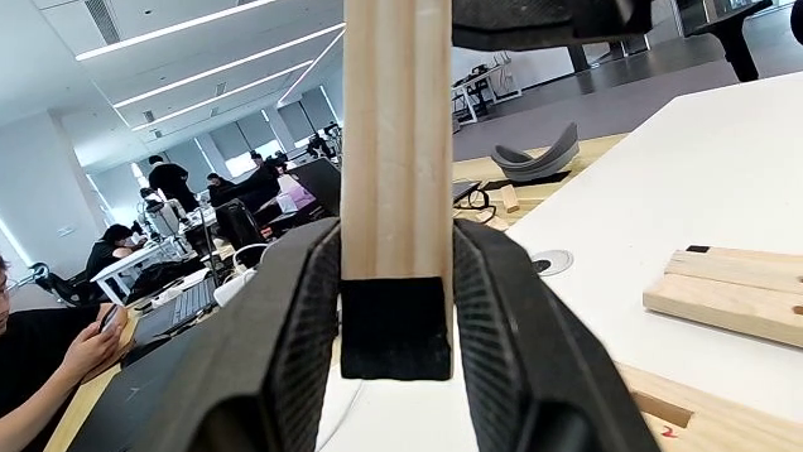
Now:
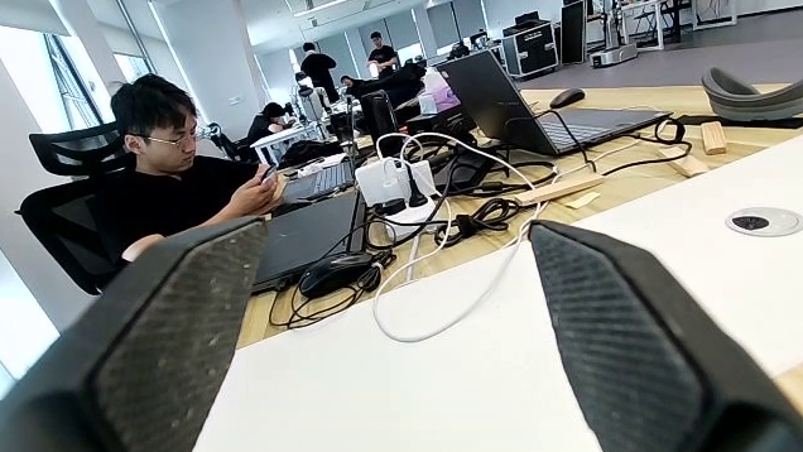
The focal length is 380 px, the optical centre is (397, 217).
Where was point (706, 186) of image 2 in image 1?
hidden
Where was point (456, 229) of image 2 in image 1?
hidden
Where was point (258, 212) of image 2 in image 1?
[103, 367]
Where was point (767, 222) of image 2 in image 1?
[549, 263]
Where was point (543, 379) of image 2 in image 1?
out of view
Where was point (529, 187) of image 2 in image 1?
hidden
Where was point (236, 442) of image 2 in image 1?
out of view
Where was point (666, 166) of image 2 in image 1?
hidden
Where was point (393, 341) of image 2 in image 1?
out of view
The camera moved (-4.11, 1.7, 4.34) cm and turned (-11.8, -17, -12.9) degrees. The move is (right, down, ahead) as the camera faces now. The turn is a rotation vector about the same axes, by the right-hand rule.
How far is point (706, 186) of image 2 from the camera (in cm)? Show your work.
In image 1: hidden, so can't triangulate
Depth ≈ 45.8 cm
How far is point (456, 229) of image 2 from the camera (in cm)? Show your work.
In image 1: hidden, so can't triangulate
Depth ≈ 57.3 cm
